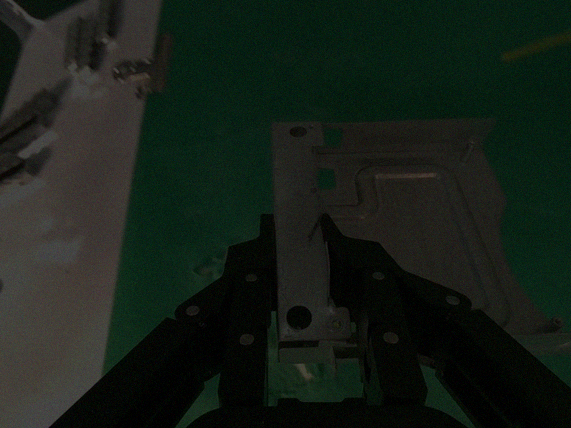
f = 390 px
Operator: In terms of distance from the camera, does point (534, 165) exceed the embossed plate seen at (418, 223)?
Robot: Yep.
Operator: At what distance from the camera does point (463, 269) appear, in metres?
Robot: About 0.176m.
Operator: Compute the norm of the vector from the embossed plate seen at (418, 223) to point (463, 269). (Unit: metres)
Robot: About 0.029m.
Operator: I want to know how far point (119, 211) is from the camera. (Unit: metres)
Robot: About 0.513m.
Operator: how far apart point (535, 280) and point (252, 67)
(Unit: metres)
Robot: About 0.266m.
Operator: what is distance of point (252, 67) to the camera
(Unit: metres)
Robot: About 0.342m.
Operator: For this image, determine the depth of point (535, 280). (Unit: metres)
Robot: About 0.207m.
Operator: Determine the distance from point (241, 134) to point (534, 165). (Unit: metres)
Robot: About 0.206m.
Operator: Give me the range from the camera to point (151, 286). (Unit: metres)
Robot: About 0.299m.
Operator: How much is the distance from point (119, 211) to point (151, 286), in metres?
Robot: About 0.251m.
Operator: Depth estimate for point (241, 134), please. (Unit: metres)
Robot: About 0.320m.
